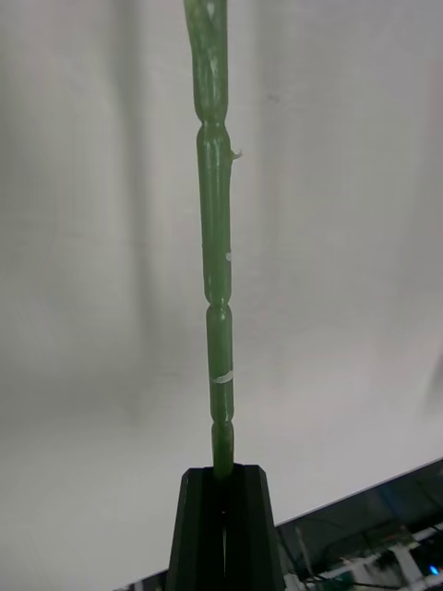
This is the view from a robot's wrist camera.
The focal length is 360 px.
Give me the range from the camera to the surface at (x=267, y=102).
Answer:
About 82 millimeters.
Give me the range from the camera to the surface at (x=307, y=283).
Answer:
About 126 millimeters.
Give me the range from the camera to the surface at (x=139, y=124).
Answer:
About 78 millimeters.
Give me the range from the camera to the surface at (x=370, y=167).
Answer:
About 102 millimeters.
